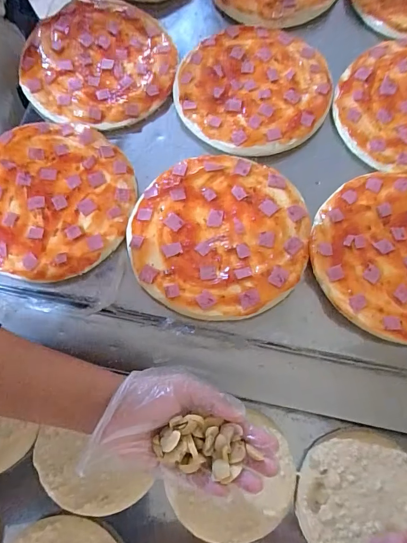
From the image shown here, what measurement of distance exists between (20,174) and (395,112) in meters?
0.466

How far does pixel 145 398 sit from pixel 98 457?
6.0cm

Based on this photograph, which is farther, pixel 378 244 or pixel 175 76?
pixel 175 76

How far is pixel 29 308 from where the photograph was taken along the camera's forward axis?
1.462 feet

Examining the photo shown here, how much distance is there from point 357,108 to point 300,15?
7.19 inches

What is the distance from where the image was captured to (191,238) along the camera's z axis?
42.5 cm

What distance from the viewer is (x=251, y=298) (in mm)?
388

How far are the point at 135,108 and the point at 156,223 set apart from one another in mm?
178

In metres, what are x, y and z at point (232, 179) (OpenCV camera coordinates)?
(0.035, -0.108, 0.449)

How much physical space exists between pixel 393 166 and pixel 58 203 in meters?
0.405

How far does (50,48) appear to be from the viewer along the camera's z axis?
0.520m

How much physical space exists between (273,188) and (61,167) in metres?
0.258

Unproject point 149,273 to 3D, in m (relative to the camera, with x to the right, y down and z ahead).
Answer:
(-0.059, 0.004, 0.403)

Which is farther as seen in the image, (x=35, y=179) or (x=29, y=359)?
(x=35, y=179)

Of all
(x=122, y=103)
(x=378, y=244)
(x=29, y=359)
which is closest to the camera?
(x=29, y=359)

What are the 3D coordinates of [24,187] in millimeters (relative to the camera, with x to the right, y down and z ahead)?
(-212, -98, 448)

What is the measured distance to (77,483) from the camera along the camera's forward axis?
1.325 ft

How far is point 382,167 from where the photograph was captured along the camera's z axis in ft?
1.490

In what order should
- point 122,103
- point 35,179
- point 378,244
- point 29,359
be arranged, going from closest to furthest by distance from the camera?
point 29,359
point 378,244
point 35,179
point 122,103

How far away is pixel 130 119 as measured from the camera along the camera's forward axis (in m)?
0.502

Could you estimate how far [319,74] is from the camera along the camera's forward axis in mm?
505

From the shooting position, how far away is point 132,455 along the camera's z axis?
31.7cm

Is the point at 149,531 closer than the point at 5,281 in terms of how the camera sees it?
No
